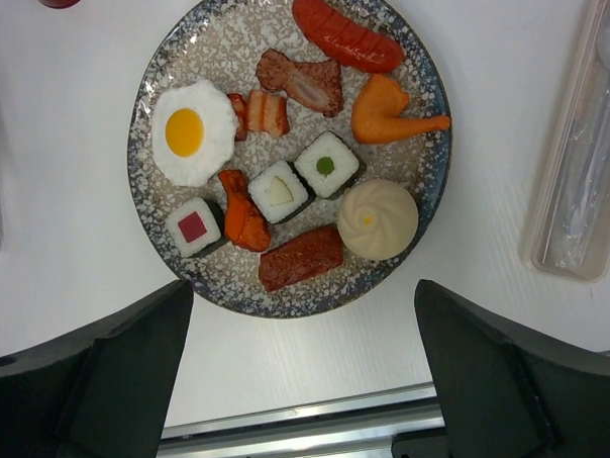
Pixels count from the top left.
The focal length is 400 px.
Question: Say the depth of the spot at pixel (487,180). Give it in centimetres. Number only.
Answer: 29.6

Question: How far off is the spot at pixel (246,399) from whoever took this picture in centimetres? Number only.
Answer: 35.5

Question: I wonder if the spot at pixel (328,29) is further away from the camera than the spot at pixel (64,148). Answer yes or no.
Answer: No.

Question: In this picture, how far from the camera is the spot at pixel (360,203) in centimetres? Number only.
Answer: 27.7

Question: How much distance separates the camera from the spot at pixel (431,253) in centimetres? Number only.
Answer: 30.8

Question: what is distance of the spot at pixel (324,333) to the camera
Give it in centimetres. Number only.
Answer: 33.3

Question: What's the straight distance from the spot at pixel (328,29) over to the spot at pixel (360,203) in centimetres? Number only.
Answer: 13.0

